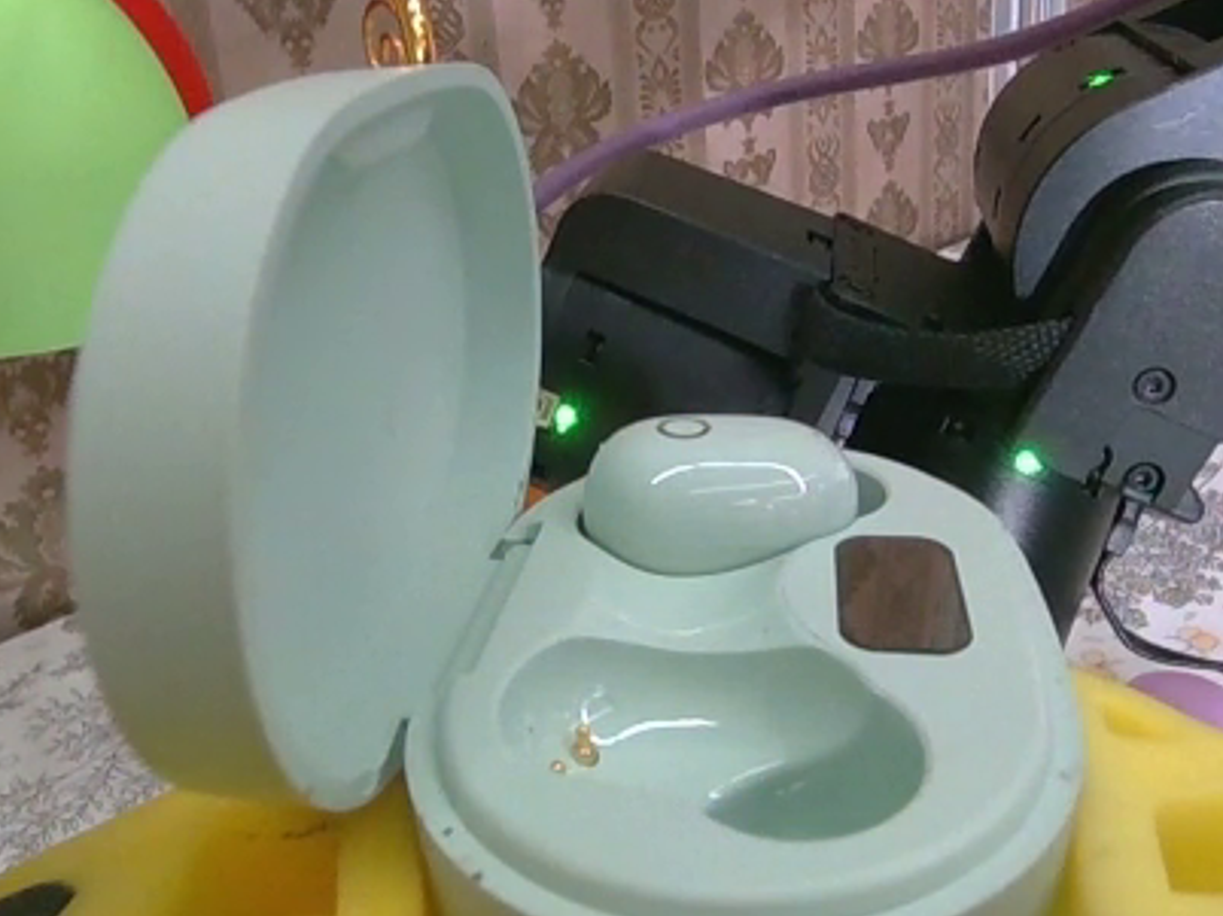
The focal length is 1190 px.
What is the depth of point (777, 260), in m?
0.211
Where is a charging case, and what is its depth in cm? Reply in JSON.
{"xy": [756, 801], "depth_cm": 6.7}
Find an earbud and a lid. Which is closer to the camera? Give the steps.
Earbud: at (686, 497), depth: about 8.6 cm
Lid: at (302, 427), depth: about 6.6 cm
Compare the depths: 6.6 < 8.6
Answer: lid
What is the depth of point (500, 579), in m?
0.082
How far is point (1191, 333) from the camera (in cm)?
18.4
